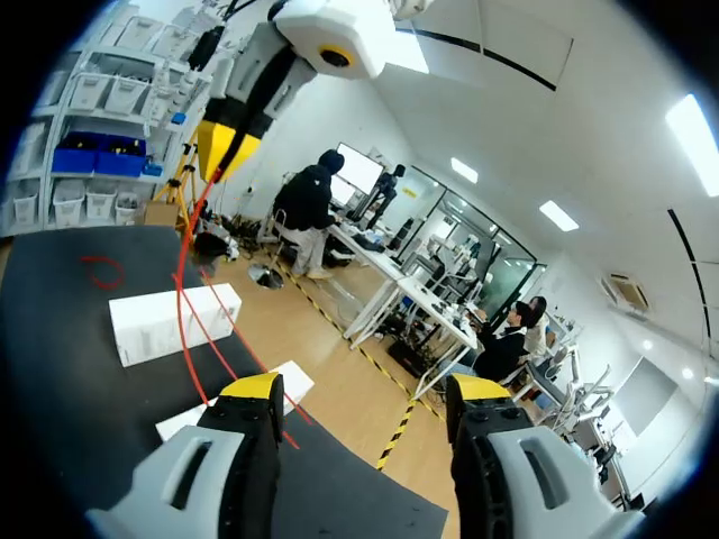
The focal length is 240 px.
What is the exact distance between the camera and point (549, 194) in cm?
234.7

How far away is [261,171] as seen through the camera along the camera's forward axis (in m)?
2.548

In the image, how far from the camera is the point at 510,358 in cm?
167.5

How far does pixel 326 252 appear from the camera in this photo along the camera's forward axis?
10.547 ft

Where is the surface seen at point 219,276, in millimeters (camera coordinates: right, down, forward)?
(-1204, 16, 1692)

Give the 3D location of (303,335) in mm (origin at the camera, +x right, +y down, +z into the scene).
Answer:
(-491, 480, 1802)

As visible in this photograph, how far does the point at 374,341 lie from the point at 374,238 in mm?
1044

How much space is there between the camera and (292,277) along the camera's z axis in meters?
2.425

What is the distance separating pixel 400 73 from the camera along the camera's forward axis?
6.904 feet

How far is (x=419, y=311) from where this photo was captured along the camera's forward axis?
3127mm

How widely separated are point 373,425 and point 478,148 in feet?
11.911

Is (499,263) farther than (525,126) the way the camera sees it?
Yes

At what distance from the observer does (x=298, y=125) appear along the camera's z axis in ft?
8.113

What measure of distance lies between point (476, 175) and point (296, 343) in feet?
13.872

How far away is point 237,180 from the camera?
234.5 cm

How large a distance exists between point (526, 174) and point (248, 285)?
3539 millimetres

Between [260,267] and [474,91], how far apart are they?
280.4cm

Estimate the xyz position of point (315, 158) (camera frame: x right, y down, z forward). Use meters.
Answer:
(-0.747, -1.715, 3.155)

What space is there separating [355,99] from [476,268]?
2905mm

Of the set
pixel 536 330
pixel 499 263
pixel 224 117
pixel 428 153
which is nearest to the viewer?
pixel 224 117

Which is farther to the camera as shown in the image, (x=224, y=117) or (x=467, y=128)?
(x=467, y=128)

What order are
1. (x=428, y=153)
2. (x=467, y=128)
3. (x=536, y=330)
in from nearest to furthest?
(x=536, y=330), (x=467, y=128), (x=428, y=153)

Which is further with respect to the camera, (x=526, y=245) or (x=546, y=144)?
(x=526, y=245)
